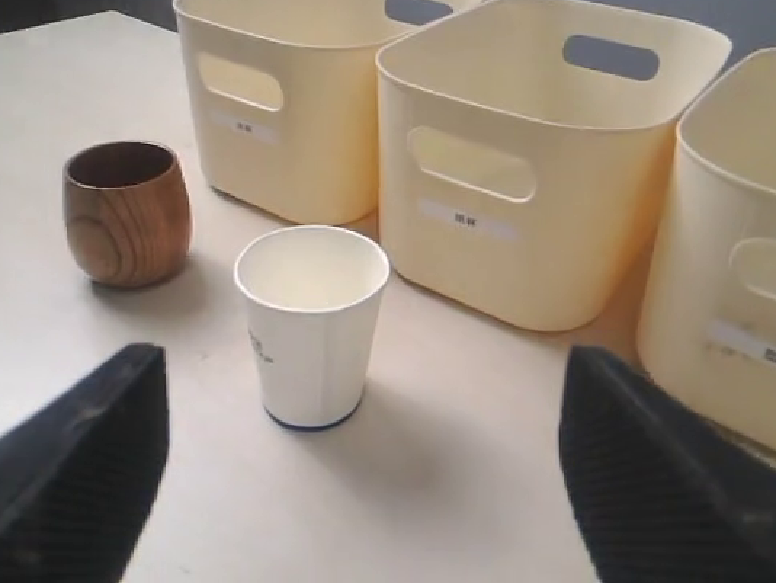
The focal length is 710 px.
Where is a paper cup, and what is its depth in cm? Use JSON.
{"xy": [308, 281], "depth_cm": 38.4}
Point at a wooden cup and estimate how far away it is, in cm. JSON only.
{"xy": [128, 208], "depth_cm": 41.7}
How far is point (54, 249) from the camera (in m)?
0.496
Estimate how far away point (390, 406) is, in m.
0.379
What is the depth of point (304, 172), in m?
0.496
